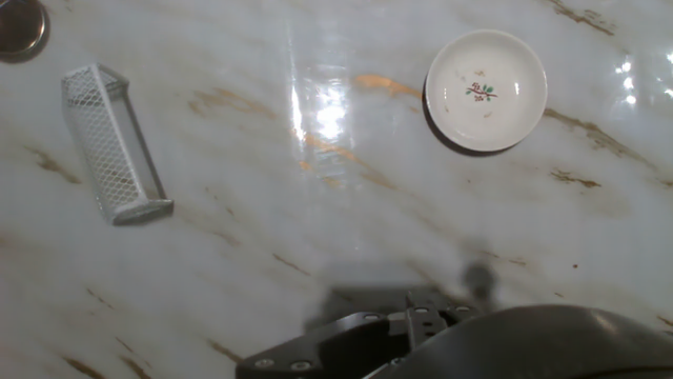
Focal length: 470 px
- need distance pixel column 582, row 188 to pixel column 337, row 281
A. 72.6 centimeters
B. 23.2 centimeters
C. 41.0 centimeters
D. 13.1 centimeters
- B
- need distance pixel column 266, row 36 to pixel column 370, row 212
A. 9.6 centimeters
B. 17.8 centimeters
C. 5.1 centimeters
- B
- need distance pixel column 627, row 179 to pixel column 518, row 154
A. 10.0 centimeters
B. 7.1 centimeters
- A
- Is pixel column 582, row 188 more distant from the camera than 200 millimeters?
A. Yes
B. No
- A
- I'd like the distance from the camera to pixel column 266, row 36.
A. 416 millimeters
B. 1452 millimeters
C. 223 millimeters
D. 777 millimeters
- A
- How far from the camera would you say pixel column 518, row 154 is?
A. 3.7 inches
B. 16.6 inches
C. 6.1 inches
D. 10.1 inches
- B
